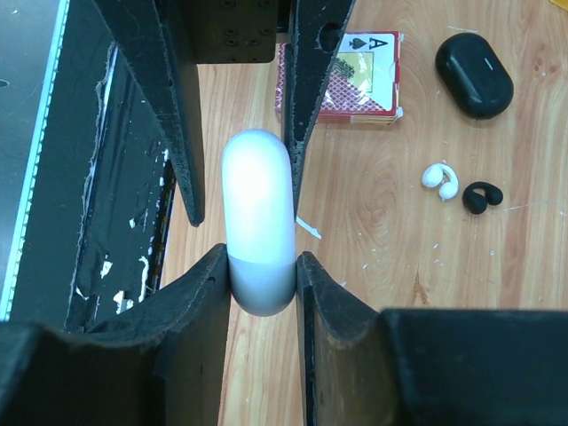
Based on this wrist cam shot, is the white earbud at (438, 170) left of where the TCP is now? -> No.
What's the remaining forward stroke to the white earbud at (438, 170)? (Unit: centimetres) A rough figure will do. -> Depth-wise, along the approach, the white earbud at (438, 170) lies in front of the fingers by 12 cm.
